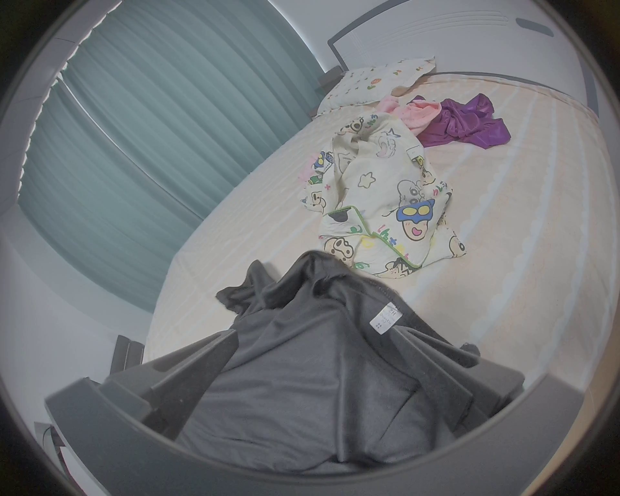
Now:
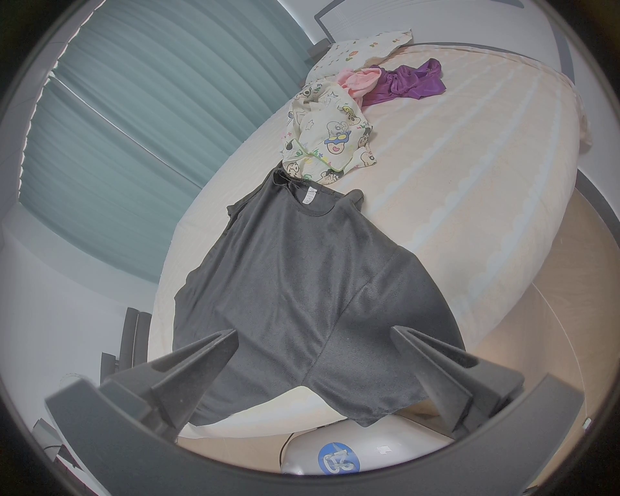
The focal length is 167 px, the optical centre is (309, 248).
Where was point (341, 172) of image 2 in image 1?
[419, 267]
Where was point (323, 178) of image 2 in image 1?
[389, 271]
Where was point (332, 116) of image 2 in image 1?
[404, 171]
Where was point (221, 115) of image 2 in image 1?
[227, 143]
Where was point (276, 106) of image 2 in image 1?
[286, 137]
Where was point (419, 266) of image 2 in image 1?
out of view
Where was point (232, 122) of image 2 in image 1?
[238, 151]
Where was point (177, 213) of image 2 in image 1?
[176, 243]
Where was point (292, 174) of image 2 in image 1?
[339, 260]
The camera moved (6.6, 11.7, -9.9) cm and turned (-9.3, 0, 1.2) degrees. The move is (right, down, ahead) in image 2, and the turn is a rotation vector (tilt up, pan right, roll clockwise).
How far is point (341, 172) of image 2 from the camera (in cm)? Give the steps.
Match in image 1: (419, 267)
Lens distortion: too large to triangulate
Depth by eye ≈ 26.6 cm
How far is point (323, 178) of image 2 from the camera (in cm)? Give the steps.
Match in image 1: (389, 271)
Lens distortion: small
Without the rotation = (389, 271) rotated by (9.3, 0, -1.2) degrees = (389, 242)
Disparity in x = 389 − 323 = 66 px
Pixels from centre = 389 − 309 = 80 px
Depth = (focal length × move right − pixels from centre × move ahead) / disparity = (167 × 6.6 − 80 × (-9.9)) / 66 = (1102.2 − (-792)) / 66 = 1894.2 / 66 = 28.7 cm
